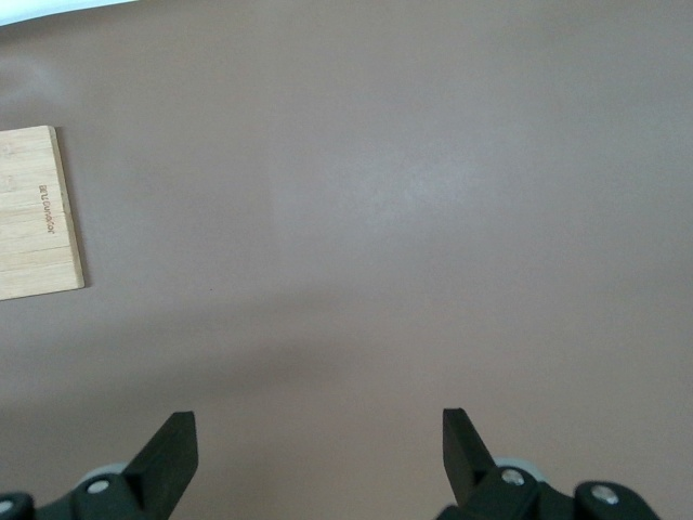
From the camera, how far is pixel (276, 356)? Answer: 0.629 metres
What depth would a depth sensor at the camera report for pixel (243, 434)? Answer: 0.636 metres
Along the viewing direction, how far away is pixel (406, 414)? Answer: 0.636 metres
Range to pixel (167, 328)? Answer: 0.625 metres
